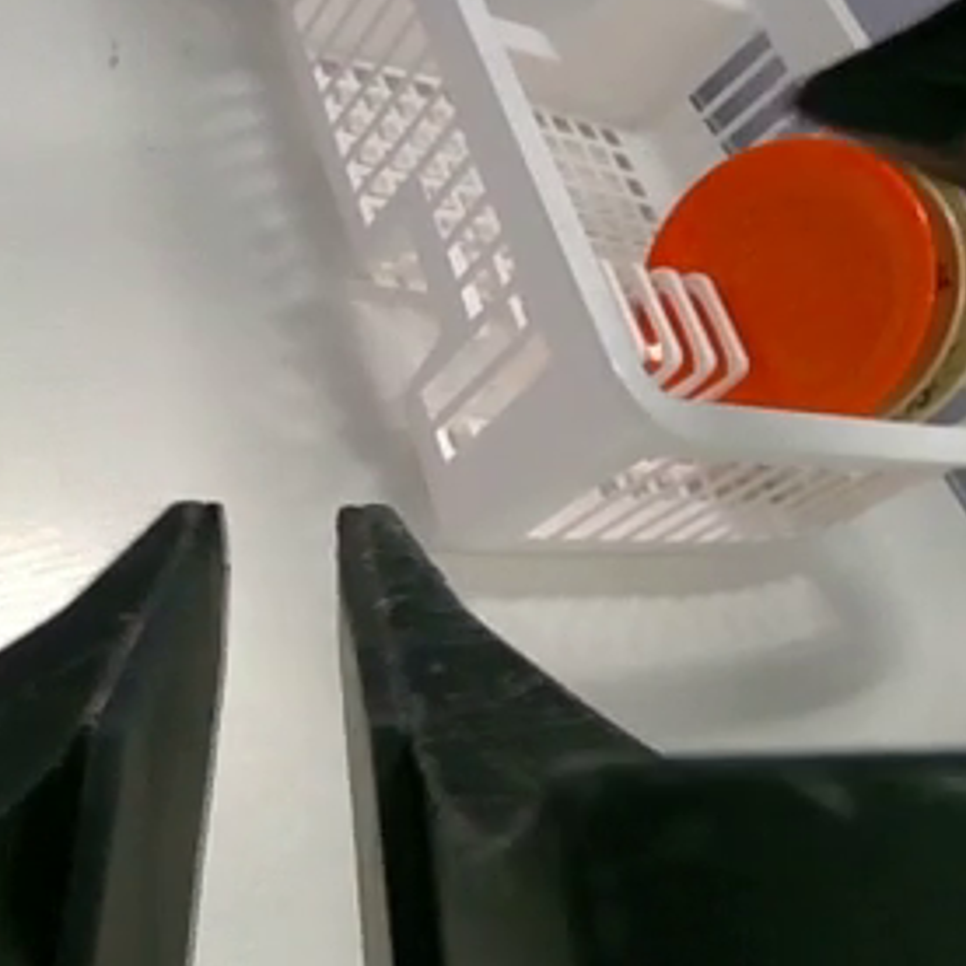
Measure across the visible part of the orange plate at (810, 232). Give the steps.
True size ≈ 10.1 cm
Edge pixels: (737, 324), (927, 212)
Apparent size = √((927 - 737)² + (324 - 212)²) = 221 px
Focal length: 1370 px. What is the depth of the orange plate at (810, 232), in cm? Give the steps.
Distance = focal length × true size / apparent size = 1370 × 10.1 / 221 = 62.6 cm
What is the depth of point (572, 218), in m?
0.481
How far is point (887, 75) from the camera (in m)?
0.413
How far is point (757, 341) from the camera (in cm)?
65.9
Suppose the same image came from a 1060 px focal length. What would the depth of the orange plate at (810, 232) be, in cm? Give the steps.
Distance = focal length × true size / apparent size = 1060 × 10.1 / 221 = 48.4 cm
